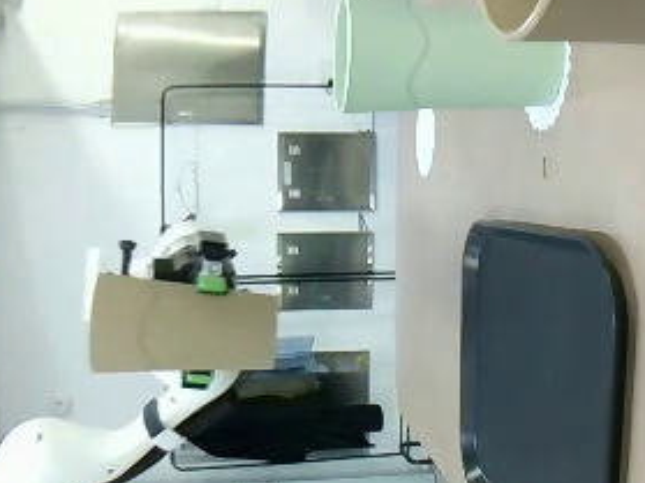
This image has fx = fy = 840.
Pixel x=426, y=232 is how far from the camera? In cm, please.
102.2 centimeters
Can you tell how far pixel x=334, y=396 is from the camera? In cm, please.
443.1 centimeters
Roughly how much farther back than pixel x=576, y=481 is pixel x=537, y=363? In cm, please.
8.6 centimeters
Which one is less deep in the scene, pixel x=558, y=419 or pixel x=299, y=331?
pixel x=558, y=419
